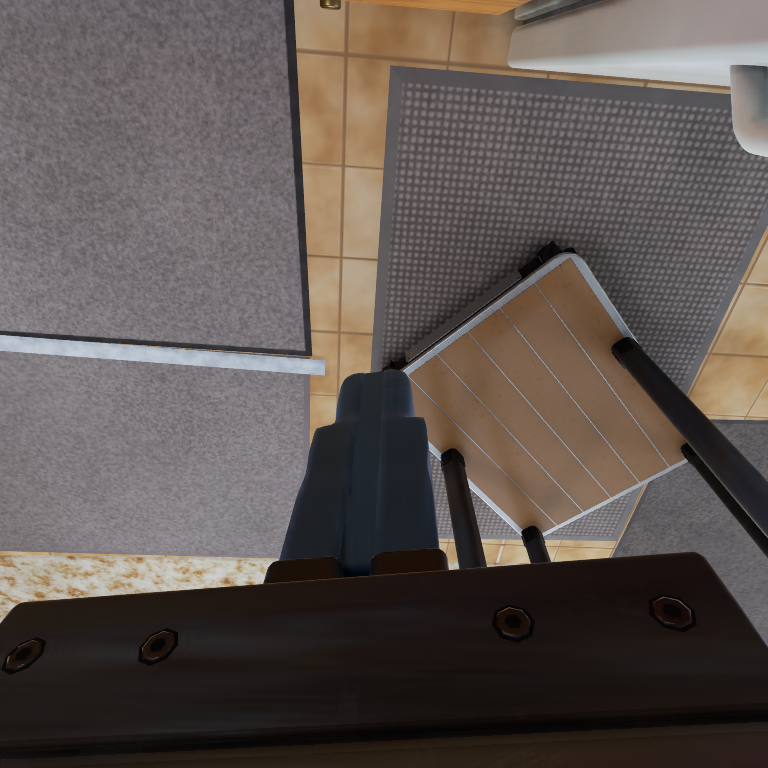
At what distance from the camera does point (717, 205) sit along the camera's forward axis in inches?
44.06

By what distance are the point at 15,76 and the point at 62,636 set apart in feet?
4.280

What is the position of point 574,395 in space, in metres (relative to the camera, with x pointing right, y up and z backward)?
(0.481, -0.029, -1.230)

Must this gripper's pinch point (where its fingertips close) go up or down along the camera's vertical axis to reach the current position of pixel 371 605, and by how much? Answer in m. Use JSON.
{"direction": "down", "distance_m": 0.019}

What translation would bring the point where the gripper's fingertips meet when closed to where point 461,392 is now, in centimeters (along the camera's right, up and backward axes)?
(19.5, -1.3, -106.7)

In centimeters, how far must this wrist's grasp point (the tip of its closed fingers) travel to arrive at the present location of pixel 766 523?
79.7

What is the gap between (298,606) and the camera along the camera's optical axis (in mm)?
63

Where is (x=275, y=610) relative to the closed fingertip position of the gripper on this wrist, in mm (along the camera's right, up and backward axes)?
(-13, -21, 91)

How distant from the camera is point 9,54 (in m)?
0.946

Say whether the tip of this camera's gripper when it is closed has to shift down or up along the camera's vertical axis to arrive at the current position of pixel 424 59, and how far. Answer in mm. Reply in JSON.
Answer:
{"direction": "up", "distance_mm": 650}

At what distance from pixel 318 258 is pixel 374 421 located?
1.113m

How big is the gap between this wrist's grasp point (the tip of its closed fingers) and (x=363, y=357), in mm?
1178

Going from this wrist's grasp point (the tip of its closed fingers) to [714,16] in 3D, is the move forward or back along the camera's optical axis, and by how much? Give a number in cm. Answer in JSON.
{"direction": "forward", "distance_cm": 20.3}

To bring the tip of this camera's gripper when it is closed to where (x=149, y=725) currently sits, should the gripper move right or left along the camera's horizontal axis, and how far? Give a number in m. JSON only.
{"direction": "left", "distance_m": 0.024}

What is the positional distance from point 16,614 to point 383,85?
3.670ft

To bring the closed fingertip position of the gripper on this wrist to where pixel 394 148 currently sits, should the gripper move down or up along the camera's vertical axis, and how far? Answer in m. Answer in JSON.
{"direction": "up", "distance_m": 0.514}

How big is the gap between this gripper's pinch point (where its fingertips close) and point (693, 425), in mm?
913

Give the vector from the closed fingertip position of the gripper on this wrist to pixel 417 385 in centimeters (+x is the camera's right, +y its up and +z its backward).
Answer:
(8.4, 0.5, -105.6)

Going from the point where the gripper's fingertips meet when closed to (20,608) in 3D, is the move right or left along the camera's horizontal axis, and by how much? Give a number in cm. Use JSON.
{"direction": "left", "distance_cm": 5.0}

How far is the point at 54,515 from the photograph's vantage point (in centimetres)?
163.5
